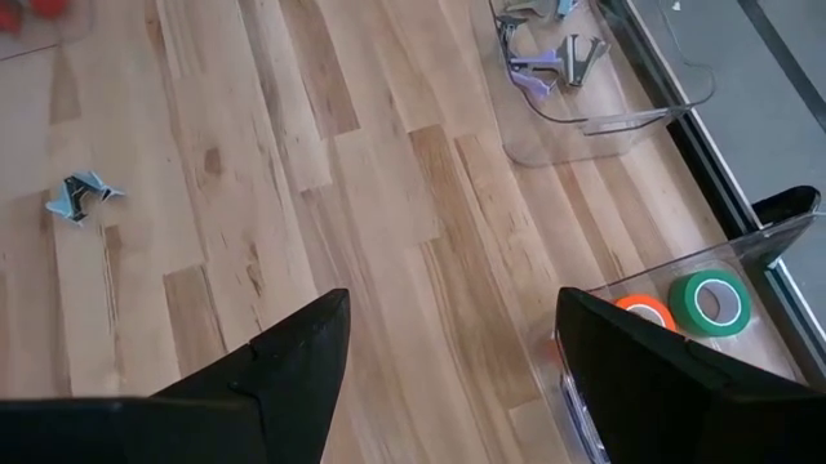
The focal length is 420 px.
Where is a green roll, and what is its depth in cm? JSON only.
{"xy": [720, 282], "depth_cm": 38.3}
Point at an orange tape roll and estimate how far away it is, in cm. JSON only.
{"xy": [654, 309], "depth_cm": 37.2}
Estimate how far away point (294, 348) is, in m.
0.07
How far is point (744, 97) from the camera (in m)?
1.50
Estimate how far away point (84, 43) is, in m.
0.45
